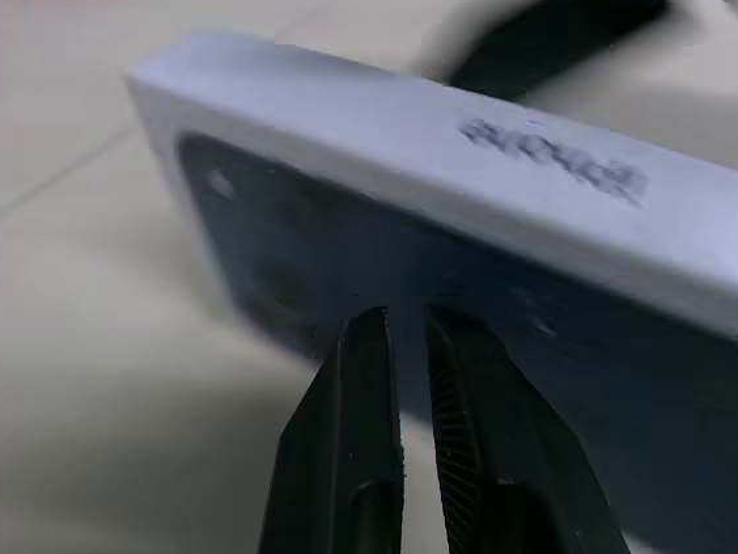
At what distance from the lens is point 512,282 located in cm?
8.4

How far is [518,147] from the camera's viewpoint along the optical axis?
0.084 m

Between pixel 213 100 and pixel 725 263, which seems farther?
pixel 213 100

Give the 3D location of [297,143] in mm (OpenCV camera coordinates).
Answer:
(-13, -24, 92)

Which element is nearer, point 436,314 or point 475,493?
point 475,493

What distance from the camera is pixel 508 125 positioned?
0.087 m

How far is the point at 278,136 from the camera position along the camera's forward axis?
9.4cm

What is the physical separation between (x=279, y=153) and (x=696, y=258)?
69 millimetres

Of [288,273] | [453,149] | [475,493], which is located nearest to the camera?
[475,493]

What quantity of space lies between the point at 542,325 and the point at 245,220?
0.067m

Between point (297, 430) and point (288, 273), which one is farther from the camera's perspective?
point (288, 273)

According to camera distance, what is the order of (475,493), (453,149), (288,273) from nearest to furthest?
(475,493) → (453,149) → (288,273)

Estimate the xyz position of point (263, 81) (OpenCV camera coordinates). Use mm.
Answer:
(-21, -38, 100)

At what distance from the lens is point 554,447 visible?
0.063 m

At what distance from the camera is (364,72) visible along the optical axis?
101 millimetres

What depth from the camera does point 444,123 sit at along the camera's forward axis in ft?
0.292

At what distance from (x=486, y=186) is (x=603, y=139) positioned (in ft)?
0.073

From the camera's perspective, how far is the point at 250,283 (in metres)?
0.134

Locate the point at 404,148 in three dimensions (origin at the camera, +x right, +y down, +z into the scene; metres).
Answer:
(0.006, -0.021, 0.086)

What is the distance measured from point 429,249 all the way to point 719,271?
4.2 centimetres

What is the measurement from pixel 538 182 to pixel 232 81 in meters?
0.062

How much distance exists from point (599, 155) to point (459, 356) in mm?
39

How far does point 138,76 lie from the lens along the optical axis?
106mm
